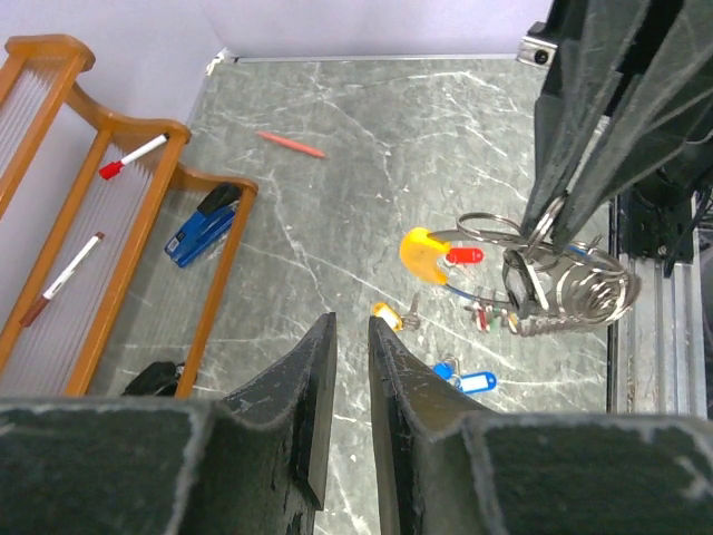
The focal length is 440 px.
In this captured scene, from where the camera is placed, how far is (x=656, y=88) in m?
0.11

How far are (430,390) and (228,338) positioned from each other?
0.59m

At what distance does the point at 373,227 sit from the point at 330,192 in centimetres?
9.8

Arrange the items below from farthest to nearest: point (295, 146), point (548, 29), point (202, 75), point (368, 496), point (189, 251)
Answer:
point (202, 75) > point (295, 146) > point (189, 251) > point (368, 496) > point (548, 29)

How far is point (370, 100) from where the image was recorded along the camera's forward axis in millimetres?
738

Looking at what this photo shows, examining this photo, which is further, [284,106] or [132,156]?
[284,106]

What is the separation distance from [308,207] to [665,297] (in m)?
0.50

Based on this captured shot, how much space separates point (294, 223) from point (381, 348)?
0.58m

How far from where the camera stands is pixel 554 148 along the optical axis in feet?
0.40

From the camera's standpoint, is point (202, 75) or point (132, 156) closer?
point (132, 156)

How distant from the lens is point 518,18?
69.3cm

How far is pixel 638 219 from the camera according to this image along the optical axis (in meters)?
0.56

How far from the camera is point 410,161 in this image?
2.222ft

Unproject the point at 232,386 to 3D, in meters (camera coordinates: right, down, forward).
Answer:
(-0.171, 0.161, 0.605)

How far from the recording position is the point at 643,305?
53.0cm

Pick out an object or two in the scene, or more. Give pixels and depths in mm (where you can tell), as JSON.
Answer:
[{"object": "red stick", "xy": [291, 144], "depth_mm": 733}, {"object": "red tag", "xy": [466, 254], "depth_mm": 600}, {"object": "yellow tag", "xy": [421, 251]}]

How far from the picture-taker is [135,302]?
0.69 m

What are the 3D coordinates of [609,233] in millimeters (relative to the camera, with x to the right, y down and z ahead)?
(336, -49, 572)
